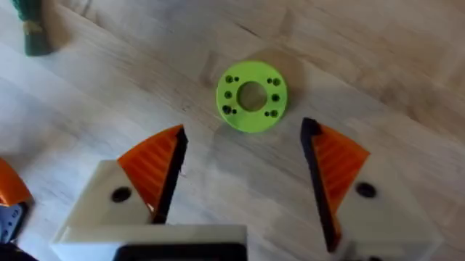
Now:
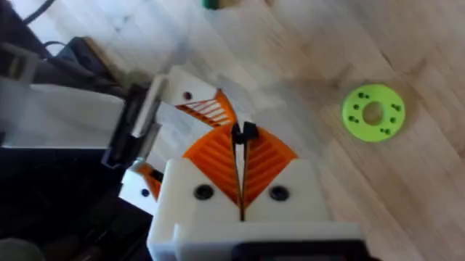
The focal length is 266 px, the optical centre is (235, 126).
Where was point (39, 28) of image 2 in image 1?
out of view
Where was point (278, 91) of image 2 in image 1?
[150, 114]
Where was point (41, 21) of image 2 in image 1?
out of view
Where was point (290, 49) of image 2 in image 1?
[143, 63]
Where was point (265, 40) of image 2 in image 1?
[113, 65]
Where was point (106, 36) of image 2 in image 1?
out of view
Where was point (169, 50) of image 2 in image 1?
[22, 117]
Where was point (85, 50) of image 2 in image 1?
out of view
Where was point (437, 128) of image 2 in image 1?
[342, 82]
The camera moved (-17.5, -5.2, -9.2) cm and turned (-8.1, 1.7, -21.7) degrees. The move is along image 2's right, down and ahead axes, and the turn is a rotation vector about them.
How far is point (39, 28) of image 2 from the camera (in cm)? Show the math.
In image 1: out of view, so can't triangulate
Depth by eye ≈ 49.2 cm
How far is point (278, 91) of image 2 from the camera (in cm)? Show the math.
In image 1: (150, 114)
Lens distortion: small
Without the rotation = (150, 114) rotated by (8.1, -1.7, 21.7) degrees = (157, 43)
Disparity in x = 157 − 278 = -121 px
Pixels from centre = 157 − 235 = -78 px
Depth = (focal length × move right − pixels from centre × move ahead) / disparity = (266 × (-17.5) − (-78) × (-9.2)) / (-121) = (-4655 − 717.6) / (-121) = -5372.6 / (-121) = 44.4 cm
